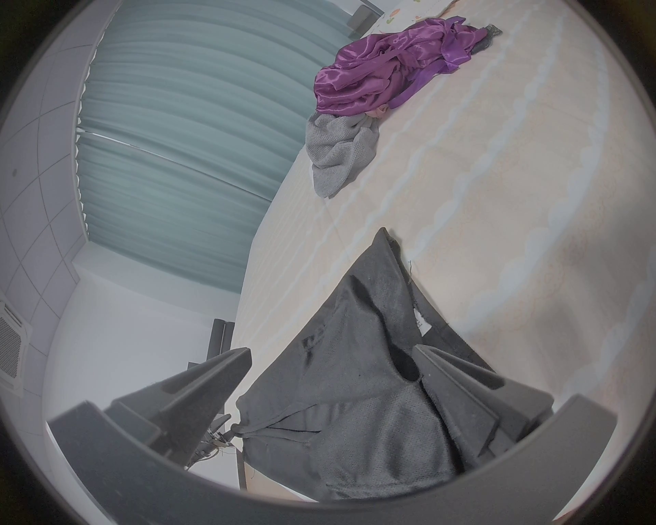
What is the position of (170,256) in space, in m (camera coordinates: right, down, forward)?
(-2.004, -0.080, 1.797)

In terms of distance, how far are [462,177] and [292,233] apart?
0.418m

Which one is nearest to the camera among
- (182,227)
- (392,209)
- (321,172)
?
(392,209)

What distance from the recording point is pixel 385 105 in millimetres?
254

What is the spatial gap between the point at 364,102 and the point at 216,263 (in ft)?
7.626

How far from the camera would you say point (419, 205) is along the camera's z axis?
157mm

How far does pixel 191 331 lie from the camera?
6.236ft

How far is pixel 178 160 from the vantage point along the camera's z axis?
1.115m

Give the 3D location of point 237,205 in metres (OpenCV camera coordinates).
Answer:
(-0.862, -0.549, 1.552)

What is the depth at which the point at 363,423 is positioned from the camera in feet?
0.371

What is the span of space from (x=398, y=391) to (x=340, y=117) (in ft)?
1.180

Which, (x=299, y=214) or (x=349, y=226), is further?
(x=299, y=214)

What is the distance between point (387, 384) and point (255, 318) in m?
0.549

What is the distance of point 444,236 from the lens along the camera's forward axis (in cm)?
12.7

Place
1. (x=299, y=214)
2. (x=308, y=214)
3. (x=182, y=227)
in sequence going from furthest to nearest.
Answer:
1. (x=182, y=227)
2. (x=299, y=214)
3. (x=308, y=214)

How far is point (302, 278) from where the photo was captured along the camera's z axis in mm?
332

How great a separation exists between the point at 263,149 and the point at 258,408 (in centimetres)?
160.2

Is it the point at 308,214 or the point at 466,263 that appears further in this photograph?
the point at 308,214

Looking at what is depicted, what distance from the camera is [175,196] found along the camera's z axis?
132.9 centimetres

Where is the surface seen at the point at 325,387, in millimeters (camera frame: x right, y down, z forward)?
(-3, 131, 164)

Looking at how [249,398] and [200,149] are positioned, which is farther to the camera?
[200,149]

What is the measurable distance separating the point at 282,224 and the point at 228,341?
210.9 centimetres

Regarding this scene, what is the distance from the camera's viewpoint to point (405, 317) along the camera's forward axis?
0.125 meters
